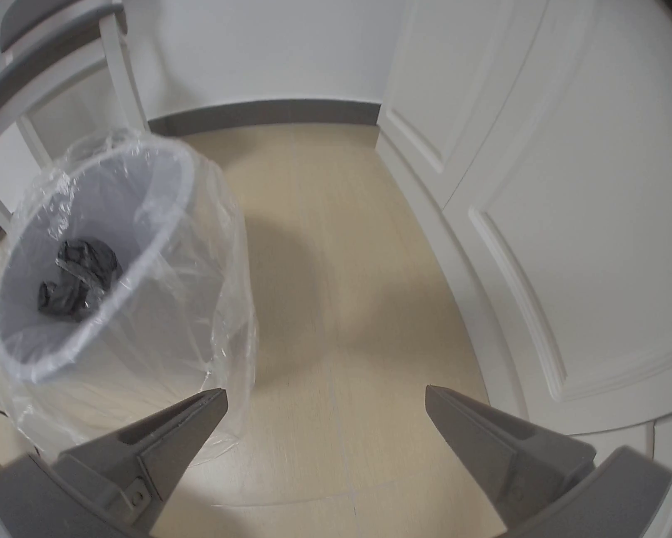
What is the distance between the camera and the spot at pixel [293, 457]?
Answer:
21.6 cm
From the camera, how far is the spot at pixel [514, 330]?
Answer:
24.2 cm
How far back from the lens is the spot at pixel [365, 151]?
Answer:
65.0 cm
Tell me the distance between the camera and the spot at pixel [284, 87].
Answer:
59.3 cm
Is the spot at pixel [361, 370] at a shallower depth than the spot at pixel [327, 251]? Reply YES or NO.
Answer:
YES
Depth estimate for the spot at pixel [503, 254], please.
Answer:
26.3 cm
